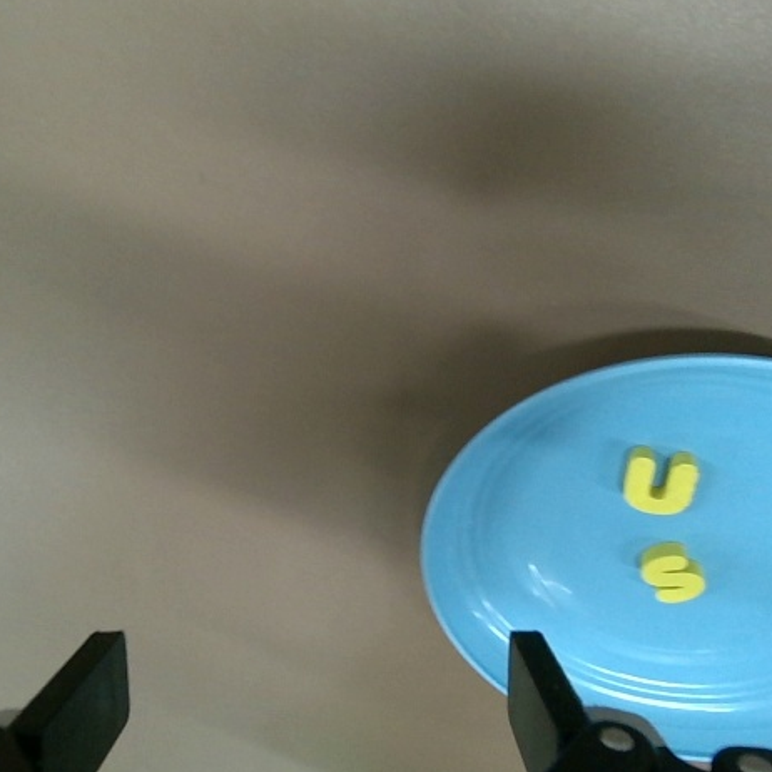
* **the blue plate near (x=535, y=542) forward separation from the gripper tips along the approach axis (cm):** 10.4
* **the blue plate offset from gripper (L/R) (cm; positive means right):** 8.2
